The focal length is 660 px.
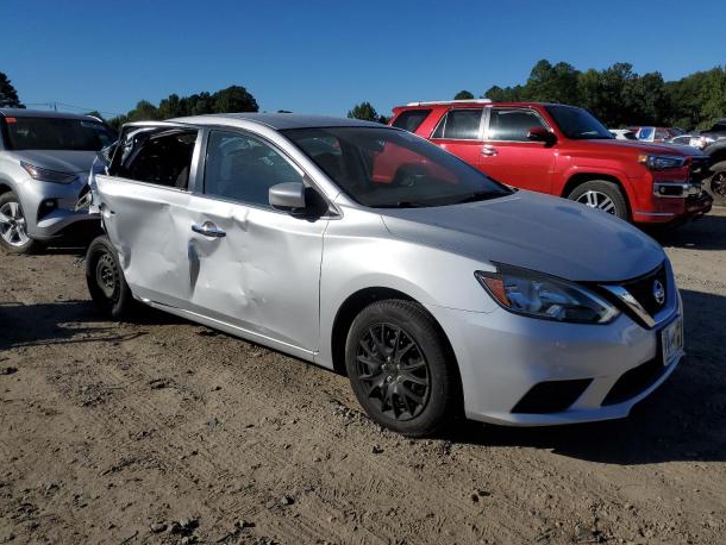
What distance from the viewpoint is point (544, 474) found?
2980 mm

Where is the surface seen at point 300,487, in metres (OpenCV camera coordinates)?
(-0.27, 0.94, 2.91)

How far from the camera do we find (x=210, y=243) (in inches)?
160

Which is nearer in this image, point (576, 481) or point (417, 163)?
point (576, 481)

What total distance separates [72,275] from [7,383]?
3050 millimetres

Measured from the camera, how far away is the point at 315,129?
418 centimetres

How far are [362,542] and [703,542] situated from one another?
4.18 feet

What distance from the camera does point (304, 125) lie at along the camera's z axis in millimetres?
4202

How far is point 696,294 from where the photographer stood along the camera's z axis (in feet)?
18.9

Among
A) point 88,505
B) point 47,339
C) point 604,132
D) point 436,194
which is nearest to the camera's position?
point 88,505

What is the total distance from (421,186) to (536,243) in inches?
39.8

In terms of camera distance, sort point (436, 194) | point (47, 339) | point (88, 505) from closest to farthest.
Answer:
point (88, 505)
point (436, 194)
point (47, 339)

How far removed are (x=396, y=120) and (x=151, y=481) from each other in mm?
7831

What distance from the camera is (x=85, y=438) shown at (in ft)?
11.1

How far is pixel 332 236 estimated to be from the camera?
347cm

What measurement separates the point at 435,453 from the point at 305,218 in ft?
4.61

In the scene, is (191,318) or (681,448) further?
(191,318)

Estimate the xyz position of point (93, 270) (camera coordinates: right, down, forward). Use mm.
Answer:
(-2175, -15, 5344)

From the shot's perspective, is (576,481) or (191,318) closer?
(576,481)

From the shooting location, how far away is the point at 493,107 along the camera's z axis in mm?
9189

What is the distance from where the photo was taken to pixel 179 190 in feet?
14.3

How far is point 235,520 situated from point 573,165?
684 cm

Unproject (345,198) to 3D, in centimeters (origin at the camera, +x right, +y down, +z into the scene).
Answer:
(-9, -40, 356)
